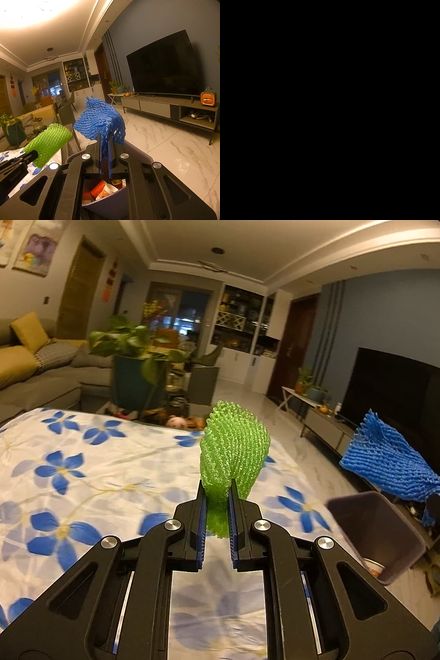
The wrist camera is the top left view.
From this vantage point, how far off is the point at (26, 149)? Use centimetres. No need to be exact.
Approximately 15 centimetres.
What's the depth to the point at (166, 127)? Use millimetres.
I'd estimate 1342 millimetres.
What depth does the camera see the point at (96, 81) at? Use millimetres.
Looks like 4531 millimetres.
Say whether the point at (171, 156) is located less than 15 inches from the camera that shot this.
No
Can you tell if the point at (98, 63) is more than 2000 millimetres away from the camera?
Yes
